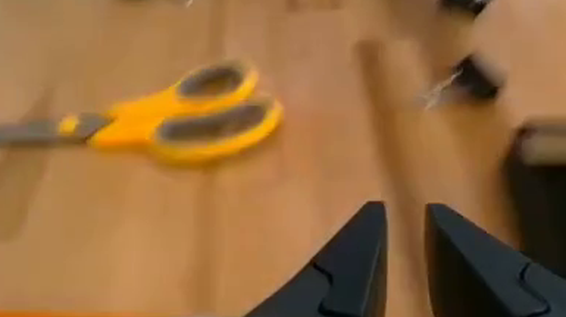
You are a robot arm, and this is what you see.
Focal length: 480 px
Along the camera's viewing axis, the spot at pixel (500, 134) is 26.7 cm out.
In this image, the depth of the spot at pixel (268, 160) is roughly 27.0 cm.
The spot at pixel (497, 31) lies at roughly 32.5 cm from the camera.
The real-world distance between the spot at pixel (355, 87) and the spot at pixel (268, 160) is approximately 7.7 cm.
Seen from the camera, the spot at pixel (355, 87) lies at a depth of 30.0 cm.
Relative to the camera, the spot at pixel (403, 75) sits at a depth of 30.4 cm.
